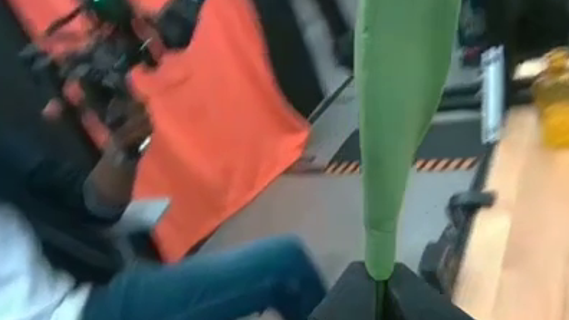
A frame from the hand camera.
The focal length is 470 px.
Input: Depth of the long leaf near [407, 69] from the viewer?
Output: Looking through the camera, the long leaf near [407, 69] is about 9 cm away.
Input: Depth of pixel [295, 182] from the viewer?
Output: Looking through the camera, pixel [295, 182] is about 262 cm away.
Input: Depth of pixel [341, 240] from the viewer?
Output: Looking through the camera, pixel [341, 240] is about 202 cm away.
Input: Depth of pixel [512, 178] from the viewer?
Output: Looking through the camera, pixel [512, 178] is about 61 cm away.
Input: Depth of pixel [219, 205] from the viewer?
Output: Looking through the camera, pixel [219, 205] is about 249 cm away.
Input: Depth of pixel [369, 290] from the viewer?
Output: Looking through the camera, pixel [369, 290] is about 8 cm away.
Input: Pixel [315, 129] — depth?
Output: From where the picture was taken, pixel [315, 129] is about 316 cm away.
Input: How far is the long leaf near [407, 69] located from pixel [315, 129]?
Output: From the long leaf near [407, 69] to pixel [315, 129] it is 308 cm.
